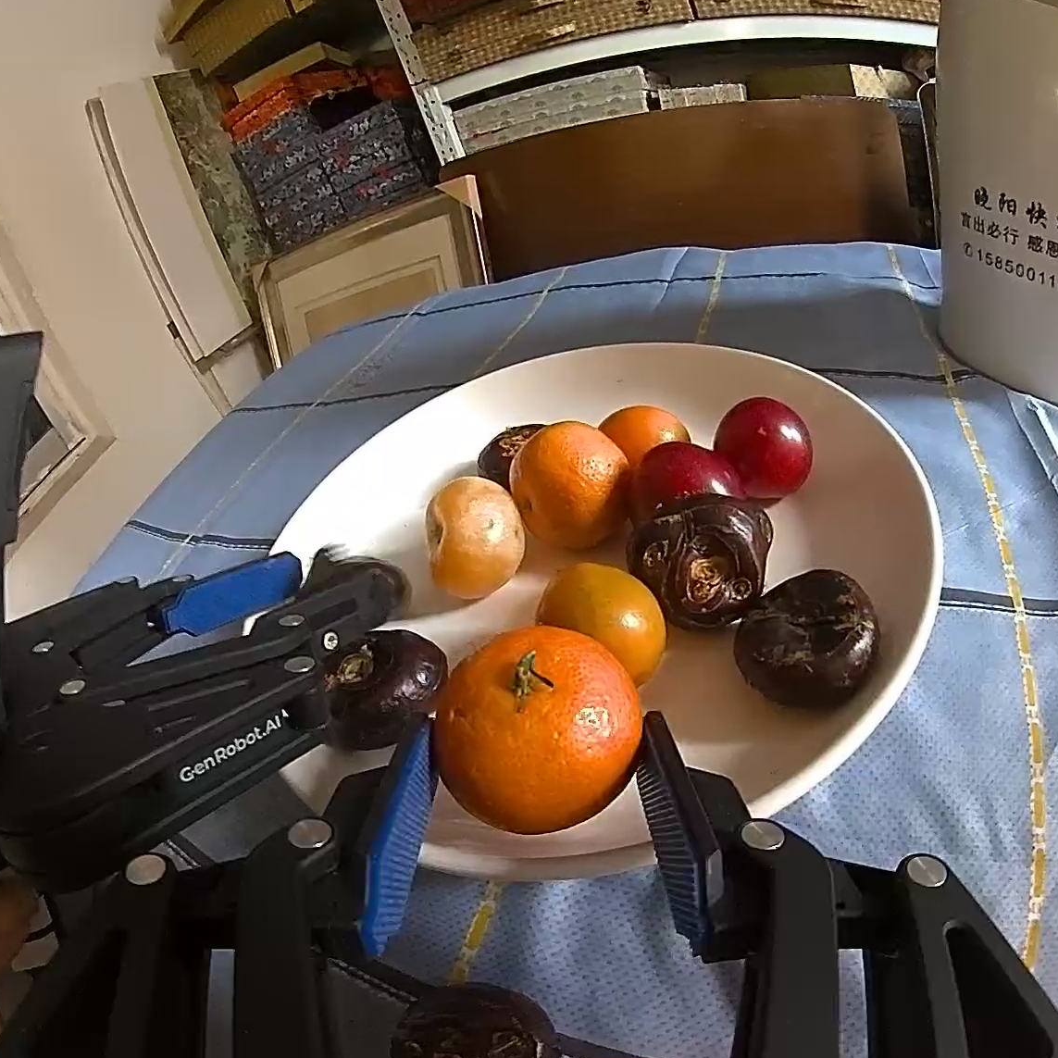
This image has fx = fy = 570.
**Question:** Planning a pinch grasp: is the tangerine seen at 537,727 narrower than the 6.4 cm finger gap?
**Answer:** Yes

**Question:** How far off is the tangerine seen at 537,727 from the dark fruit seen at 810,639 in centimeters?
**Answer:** 7.6 cm

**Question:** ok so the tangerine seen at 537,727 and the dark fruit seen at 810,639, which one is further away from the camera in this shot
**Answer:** The dark fruit

